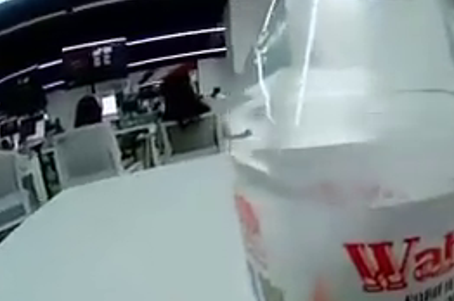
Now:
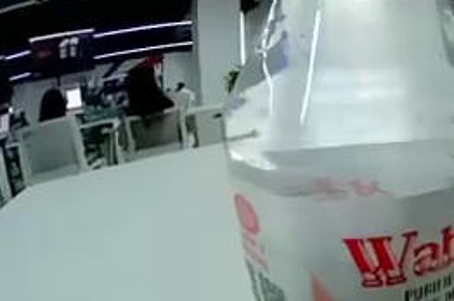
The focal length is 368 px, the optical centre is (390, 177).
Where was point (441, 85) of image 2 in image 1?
moved
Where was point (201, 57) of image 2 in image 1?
[236, 63]
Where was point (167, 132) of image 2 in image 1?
[203, 136]
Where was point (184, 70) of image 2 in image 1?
[219, 75]
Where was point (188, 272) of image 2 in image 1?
[210, 265]
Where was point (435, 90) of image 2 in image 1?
moved
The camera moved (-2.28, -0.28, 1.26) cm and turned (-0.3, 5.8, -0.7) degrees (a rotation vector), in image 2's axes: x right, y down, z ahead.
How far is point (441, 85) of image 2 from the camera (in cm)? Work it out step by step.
Match in image 1: it moved, so can't triangulate
Depth by eye ≈ 6.2 cm
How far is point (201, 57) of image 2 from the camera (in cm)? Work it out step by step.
Match in image 1: (236, 63)
Lens distortion: too large to triangulate
Depth by eye ≈ 441.3 cm
